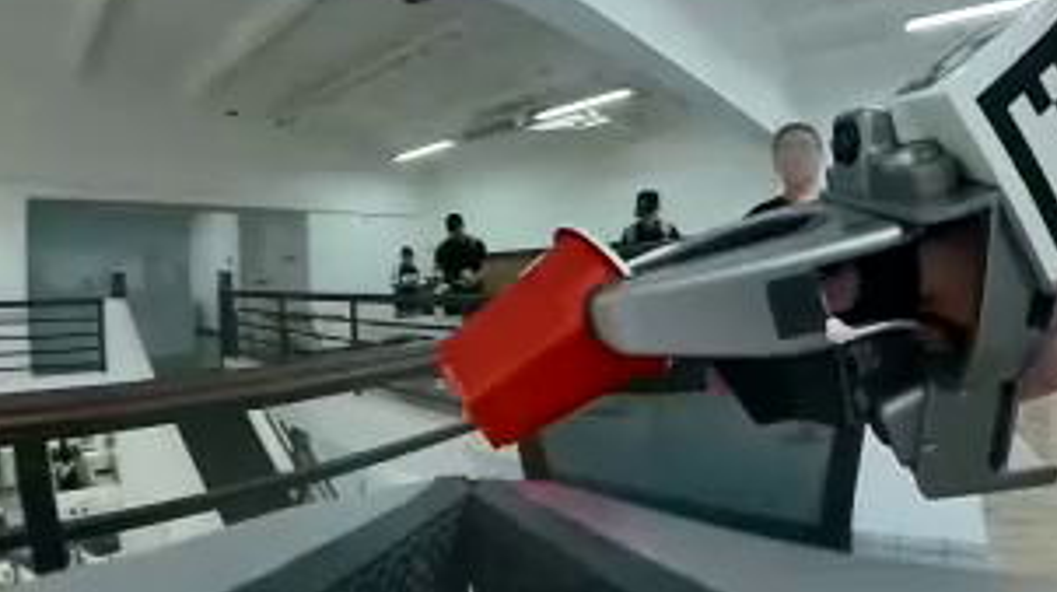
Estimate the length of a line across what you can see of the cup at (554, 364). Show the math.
True span ≈ 5.4 cm
Edges: (515, 285), (576, 407)
Apparent span = √((576 − 515)² + (407 − 285)²) = 136 px
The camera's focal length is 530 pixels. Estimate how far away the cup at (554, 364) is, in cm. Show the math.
Depth = focal length × true span / apparent span = 530 × 5.4 / 136 = 21.0 cm
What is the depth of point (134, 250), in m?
6.486
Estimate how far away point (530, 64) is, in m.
6.108
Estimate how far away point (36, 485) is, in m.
0.723
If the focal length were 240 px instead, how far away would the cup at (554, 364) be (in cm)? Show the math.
Depth = focal length × true span / apparent span = 240 × 5.4 / 136 = 9.5 cm
